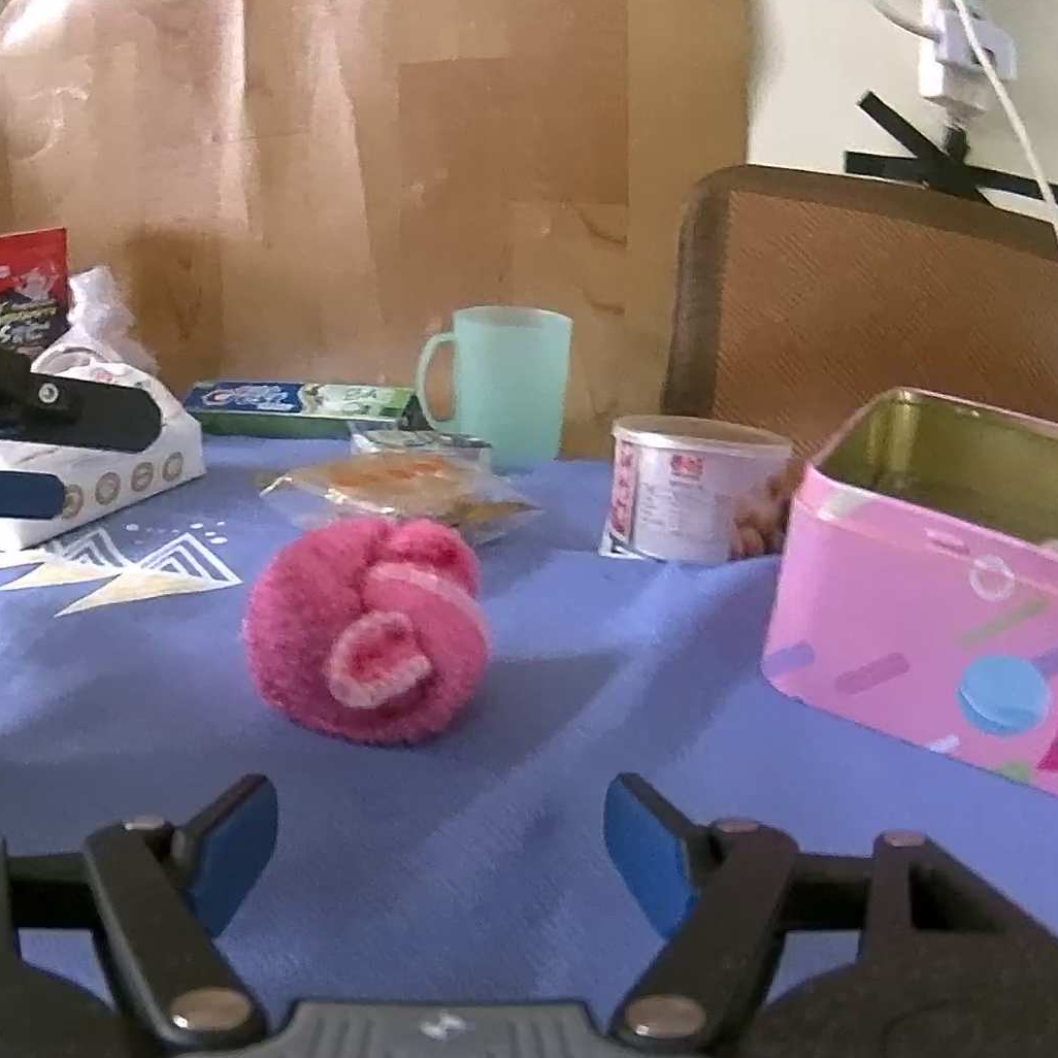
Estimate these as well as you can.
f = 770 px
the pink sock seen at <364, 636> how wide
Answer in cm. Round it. Roughly 7 centimeters
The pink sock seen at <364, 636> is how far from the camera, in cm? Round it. Roughly 18 centimeters
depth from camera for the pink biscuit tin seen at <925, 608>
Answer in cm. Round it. Roughly 18 centimeters
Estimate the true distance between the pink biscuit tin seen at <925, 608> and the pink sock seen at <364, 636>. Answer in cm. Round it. Roughly 15 centimeters
